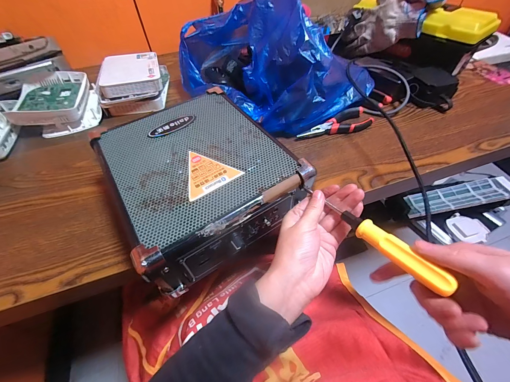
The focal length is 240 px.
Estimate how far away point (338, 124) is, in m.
0.48
